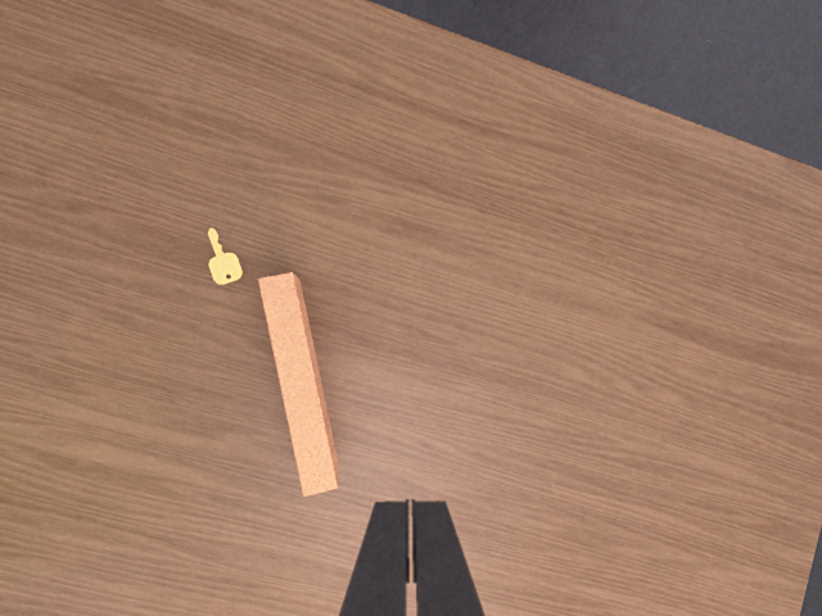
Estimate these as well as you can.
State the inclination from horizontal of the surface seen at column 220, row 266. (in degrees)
0

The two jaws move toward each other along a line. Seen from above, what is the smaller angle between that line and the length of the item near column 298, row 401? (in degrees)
79

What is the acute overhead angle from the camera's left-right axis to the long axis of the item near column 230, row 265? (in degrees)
70

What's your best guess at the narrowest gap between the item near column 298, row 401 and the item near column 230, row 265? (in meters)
0.025

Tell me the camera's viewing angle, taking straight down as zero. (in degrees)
8

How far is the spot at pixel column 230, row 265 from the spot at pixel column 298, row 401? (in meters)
0.139

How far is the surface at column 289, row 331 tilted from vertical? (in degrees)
90

